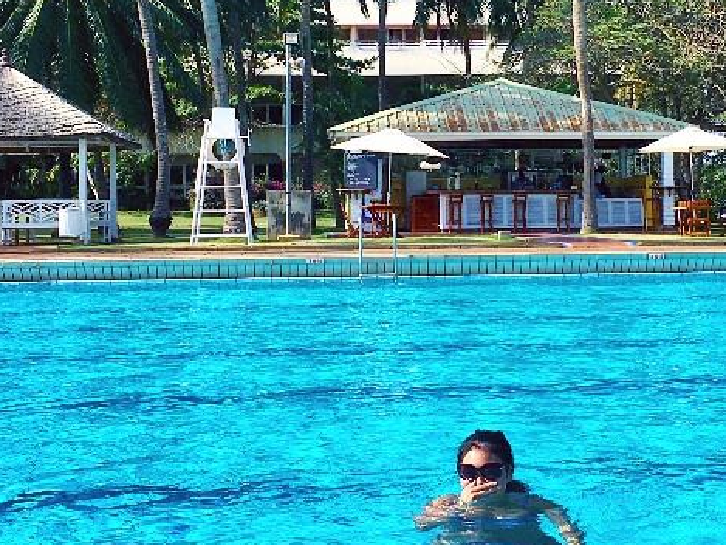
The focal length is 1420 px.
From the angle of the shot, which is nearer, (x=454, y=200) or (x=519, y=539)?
(x=519, y=539)

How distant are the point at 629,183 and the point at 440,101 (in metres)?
4.44

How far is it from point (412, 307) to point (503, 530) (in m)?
9.52

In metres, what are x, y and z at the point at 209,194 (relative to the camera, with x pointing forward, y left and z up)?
(37.98, 4.02, 2.08)

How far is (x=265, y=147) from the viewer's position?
4788 centimetres

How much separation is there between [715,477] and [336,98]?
3532 cm

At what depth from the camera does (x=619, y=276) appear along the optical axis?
1866 cm

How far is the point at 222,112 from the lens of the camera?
942 inches

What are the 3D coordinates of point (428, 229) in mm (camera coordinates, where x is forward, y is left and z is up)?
(28700, -1316, 861)

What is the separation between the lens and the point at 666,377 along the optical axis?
10849 mm

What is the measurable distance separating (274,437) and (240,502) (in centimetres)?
156

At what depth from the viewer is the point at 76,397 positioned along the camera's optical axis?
1049 centimetres

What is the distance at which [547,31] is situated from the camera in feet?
112

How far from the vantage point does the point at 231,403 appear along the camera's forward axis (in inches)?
400

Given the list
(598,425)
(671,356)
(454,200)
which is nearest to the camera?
(598,425)

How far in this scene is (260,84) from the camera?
47441mm

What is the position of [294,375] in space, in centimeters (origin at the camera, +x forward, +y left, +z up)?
(1127, 52, -79)

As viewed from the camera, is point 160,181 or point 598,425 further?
point 160,181

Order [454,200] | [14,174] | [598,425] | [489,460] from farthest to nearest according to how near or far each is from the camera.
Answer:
[14,174] → [454,200] → [598,425] → [489,460]

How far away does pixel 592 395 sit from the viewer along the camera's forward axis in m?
10.1

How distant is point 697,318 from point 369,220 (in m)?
13.1

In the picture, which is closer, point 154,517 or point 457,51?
point 154,517

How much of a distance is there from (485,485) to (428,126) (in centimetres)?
2214
